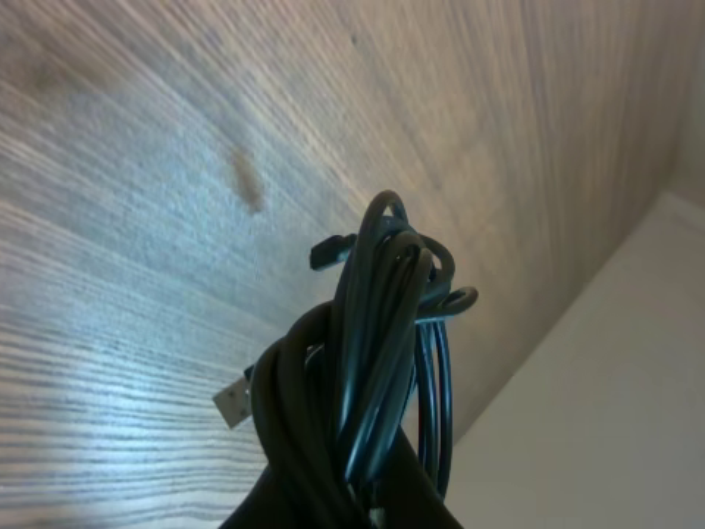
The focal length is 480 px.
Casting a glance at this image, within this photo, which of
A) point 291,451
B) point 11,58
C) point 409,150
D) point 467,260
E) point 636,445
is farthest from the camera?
point 636,445

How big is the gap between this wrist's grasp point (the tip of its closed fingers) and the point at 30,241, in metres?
0.139

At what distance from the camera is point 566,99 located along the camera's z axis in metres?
0.374

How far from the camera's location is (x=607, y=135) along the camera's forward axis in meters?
0.473

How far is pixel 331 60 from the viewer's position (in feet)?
0.685

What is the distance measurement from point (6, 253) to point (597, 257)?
738 millimetres

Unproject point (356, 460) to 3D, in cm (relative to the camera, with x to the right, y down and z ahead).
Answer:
(0.1, 3.0, 7.4)

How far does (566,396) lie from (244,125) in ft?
2.345

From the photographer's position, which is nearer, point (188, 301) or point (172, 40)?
point (172, 40)

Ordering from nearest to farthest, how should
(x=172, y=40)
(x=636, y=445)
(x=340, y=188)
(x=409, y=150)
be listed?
(x=172, y=40), (x=340, y=188), (x=409, y=150), (x=636, y=445)

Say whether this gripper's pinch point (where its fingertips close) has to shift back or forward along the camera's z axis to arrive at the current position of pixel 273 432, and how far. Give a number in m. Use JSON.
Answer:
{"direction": "back", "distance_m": 0.023}

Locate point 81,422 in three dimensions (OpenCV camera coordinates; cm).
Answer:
(-13.1, 7.6, 22.7)

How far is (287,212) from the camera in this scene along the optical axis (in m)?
0.241

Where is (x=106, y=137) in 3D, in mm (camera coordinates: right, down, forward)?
(-85, -44, 164)

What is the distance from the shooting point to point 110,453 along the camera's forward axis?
25.2 cm

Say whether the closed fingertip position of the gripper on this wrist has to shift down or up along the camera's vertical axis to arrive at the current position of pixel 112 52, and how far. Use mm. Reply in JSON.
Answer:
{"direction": "up", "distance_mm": 102}

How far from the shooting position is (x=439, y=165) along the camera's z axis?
30.8 centimetres

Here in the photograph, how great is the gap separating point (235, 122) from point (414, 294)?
0.136 metres

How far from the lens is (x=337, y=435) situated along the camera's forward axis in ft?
0.247

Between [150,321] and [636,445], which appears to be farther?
[636,445]

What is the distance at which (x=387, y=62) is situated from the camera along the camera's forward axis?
9.08 inches

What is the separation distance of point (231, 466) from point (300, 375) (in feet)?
1.001

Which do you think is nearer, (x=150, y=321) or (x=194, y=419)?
(x=150, y=321)

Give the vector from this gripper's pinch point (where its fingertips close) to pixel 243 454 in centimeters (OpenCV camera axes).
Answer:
(-7.8, 10.5, 25.1)

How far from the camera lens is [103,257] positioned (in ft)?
0.617

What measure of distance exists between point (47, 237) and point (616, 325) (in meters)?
0.785

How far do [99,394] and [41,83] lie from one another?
5.72 inches
